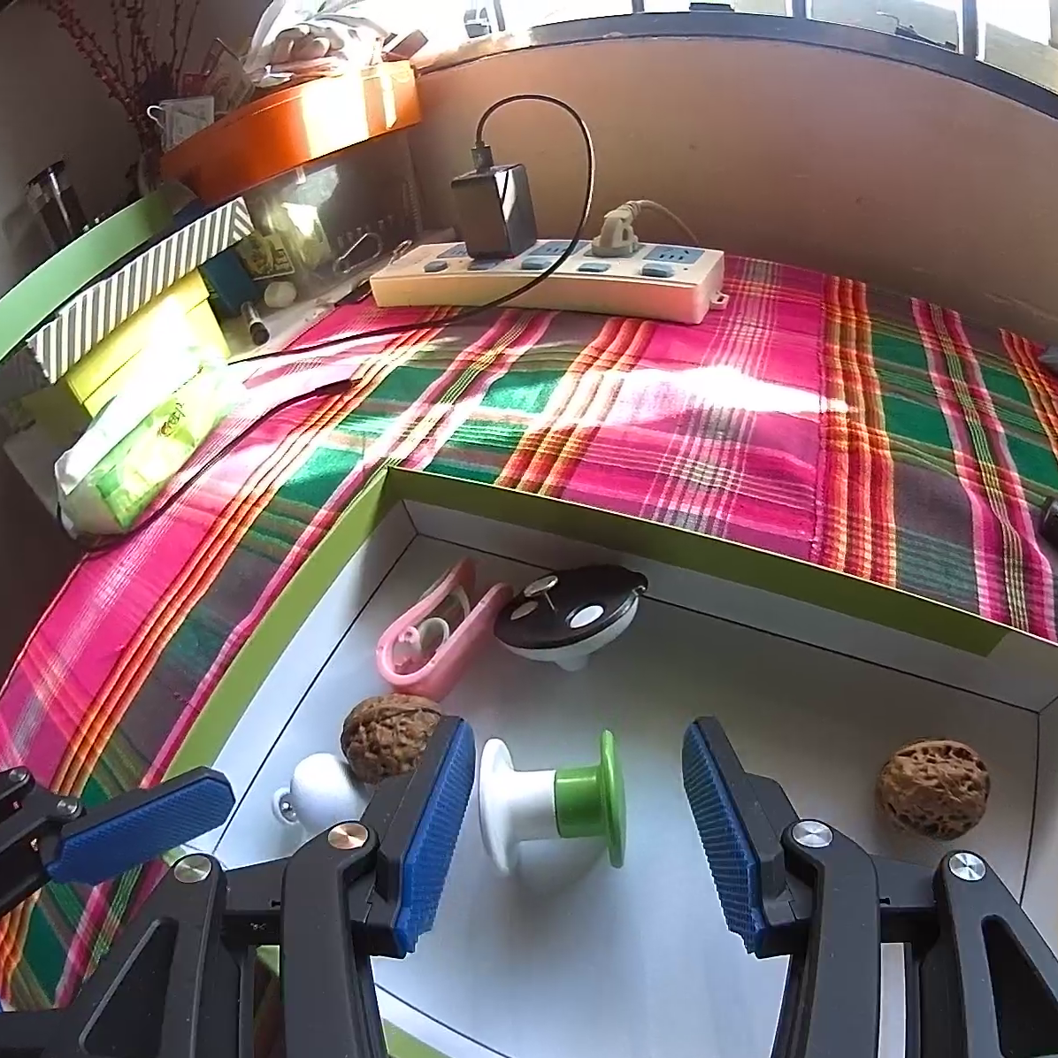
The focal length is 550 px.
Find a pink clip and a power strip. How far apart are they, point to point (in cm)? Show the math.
Pink clip: pixel (427, 648), depth ≈ 15.6 cm
Power strip: pixel (663, 281), depth ≈ 27.1 cm
Offset in the image plane ≈ 21.6 cm
Depth offset = 27.1 - 15.6 = 11.5 cm
Total distance = √(offset in the image plane² + depth offset²) = √(21.6² + 11.5²) = 24.5 cm
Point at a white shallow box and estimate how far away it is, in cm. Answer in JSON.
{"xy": [585, 1000], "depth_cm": 10.7}
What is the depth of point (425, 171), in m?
0.426
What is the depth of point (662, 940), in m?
0.114
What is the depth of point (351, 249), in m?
0.422
